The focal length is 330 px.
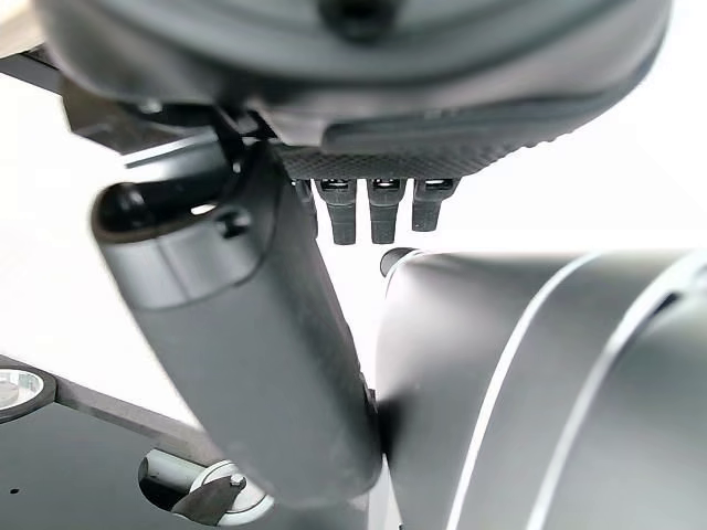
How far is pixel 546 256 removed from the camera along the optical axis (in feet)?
0.233

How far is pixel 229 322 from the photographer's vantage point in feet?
0.211

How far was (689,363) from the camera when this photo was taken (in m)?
0.046

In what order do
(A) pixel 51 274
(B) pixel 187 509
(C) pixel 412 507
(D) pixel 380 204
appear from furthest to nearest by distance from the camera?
(A) pixel 51 274
(B) pixel 187 509
(D) pixel 380 204
(C) pixel 412 507

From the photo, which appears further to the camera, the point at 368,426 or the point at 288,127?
the point at 368,426

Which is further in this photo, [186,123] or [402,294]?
[402,294]

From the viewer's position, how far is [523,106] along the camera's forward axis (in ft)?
0.201

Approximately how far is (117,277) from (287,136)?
43 millimetres

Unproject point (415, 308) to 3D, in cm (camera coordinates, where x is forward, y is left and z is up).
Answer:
(8.9, -1.7, -0.9)

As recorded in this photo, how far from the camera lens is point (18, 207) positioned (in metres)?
0.636

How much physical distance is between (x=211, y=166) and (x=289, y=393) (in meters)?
0.050

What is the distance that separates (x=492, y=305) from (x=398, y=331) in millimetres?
32

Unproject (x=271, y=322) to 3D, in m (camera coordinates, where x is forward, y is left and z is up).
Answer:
(0.066, 0.016, -0.010)

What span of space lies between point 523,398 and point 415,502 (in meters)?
0.037

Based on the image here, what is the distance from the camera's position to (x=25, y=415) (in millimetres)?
580

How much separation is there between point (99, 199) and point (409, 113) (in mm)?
61

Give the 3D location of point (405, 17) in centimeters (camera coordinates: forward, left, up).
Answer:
(4.5, -0.7, 3.5)

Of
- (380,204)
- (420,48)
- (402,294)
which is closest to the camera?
(420,48)

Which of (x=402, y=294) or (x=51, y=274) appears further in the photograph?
(x=51, y=274)

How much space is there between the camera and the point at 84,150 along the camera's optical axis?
59.4cm

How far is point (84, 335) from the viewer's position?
0.646 m

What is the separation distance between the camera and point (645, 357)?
50 millimetres

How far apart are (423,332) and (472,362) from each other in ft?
0.058
